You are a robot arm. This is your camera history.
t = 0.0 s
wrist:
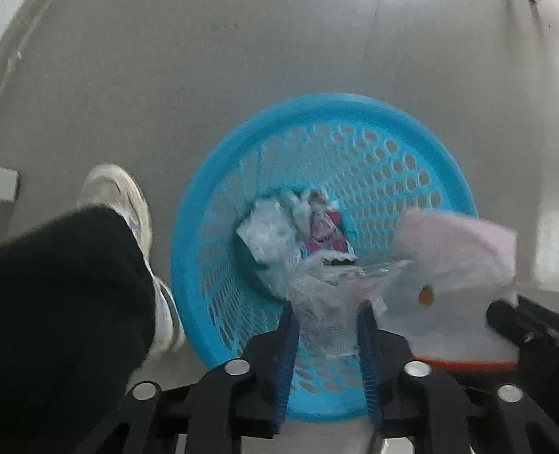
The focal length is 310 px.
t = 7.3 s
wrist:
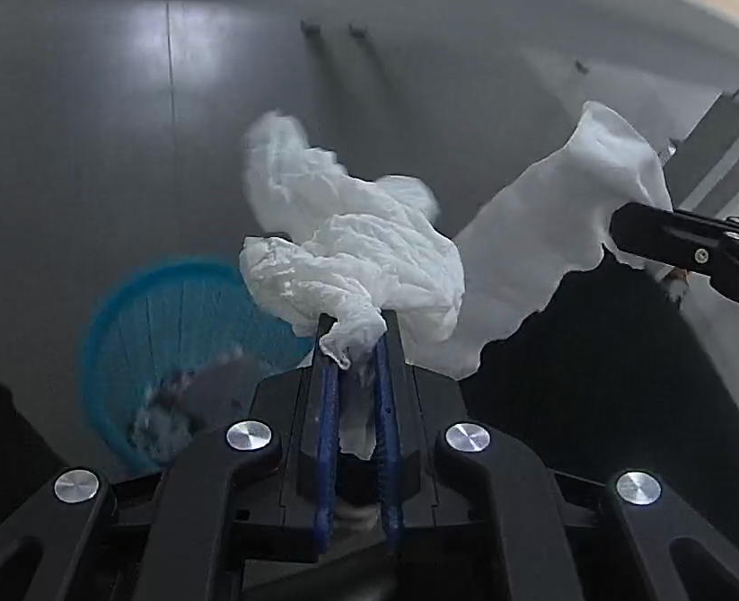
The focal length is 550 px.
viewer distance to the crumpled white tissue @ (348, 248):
140 mm
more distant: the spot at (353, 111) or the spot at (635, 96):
The spot at (635, 96)
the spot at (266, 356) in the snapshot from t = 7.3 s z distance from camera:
685 mm
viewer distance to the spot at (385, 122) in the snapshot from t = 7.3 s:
1270 mm
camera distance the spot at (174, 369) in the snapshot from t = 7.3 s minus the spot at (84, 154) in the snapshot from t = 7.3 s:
-177 mm
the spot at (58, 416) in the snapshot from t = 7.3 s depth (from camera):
676 mm
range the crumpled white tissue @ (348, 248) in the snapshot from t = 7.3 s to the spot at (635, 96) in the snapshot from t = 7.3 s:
2262 mm
